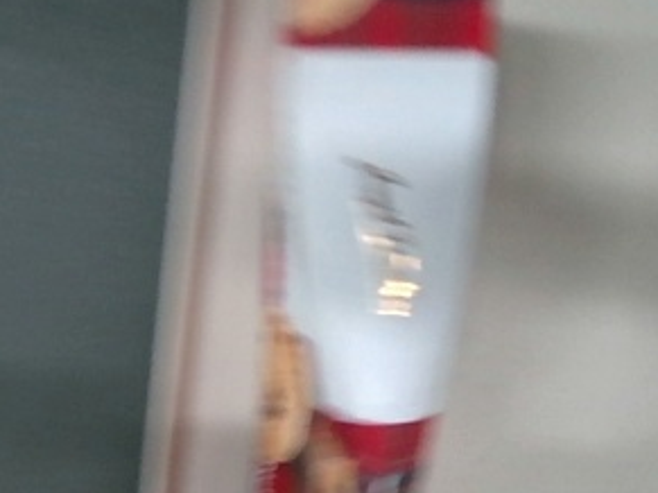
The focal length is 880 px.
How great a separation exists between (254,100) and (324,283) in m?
0.11

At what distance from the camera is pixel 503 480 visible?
28.3 cm

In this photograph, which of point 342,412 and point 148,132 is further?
point 148,132

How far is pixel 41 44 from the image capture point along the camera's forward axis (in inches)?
10.03

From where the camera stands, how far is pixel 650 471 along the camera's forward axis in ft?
0.93

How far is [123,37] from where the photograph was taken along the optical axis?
0.26 metres

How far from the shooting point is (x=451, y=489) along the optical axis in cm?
28.3

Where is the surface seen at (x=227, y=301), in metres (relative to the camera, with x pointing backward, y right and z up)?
(-0.270, -0.032, -0.017)

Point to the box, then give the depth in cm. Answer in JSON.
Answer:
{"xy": [369, 414], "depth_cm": 16.5}

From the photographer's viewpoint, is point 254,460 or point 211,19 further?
point 254,460

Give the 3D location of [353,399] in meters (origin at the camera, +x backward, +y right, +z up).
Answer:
(-0.165, 0.004, -0.029)

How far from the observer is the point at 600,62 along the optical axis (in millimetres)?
262

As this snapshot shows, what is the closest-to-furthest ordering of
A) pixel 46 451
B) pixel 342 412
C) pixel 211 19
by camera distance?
1. pixel 342 412
2. pixel 211 19
3. pixel 46 451

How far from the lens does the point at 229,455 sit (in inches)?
10.97

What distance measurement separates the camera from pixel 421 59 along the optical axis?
15.4 centimetres

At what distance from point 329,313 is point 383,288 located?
1.1cm

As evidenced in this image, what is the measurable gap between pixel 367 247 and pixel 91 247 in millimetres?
133

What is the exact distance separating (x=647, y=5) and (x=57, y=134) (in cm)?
17.5
